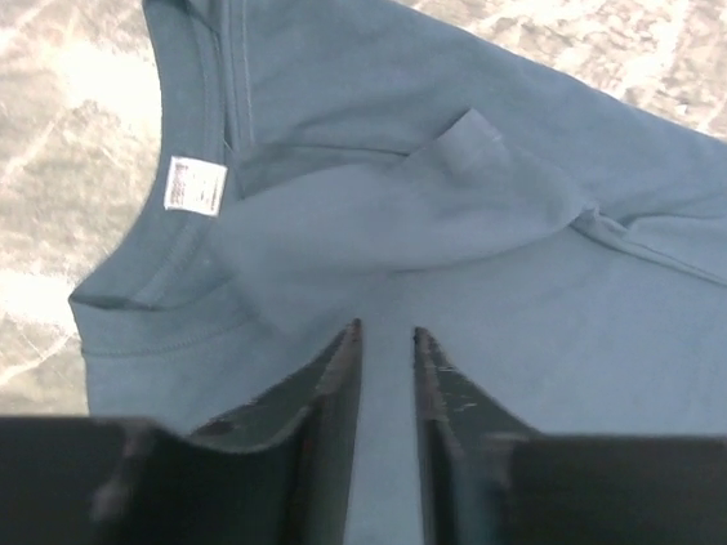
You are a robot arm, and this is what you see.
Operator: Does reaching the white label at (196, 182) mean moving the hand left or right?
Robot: left
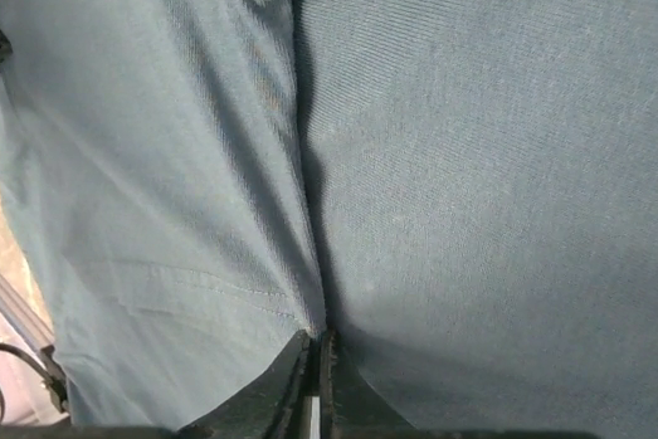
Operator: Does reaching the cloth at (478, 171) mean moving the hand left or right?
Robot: right
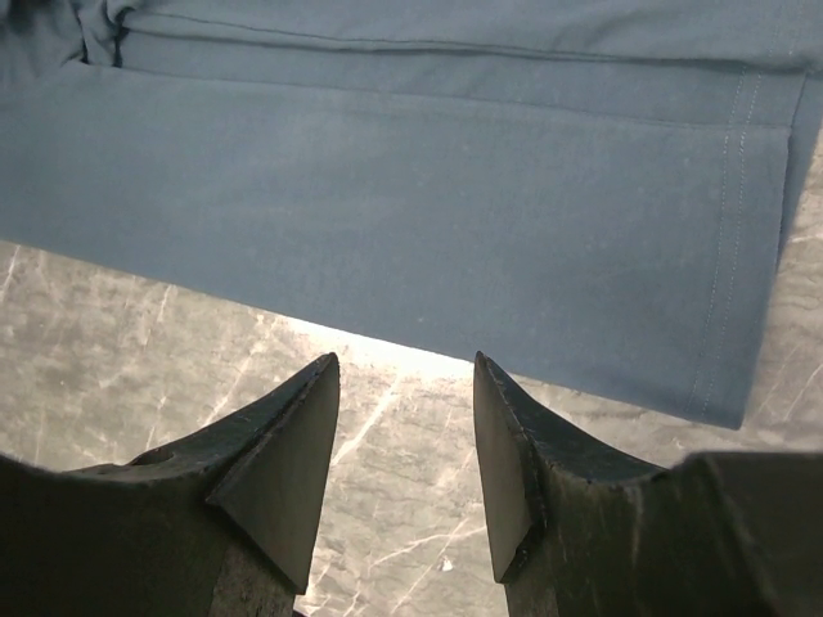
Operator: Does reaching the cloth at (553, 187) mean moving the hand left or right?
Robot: right
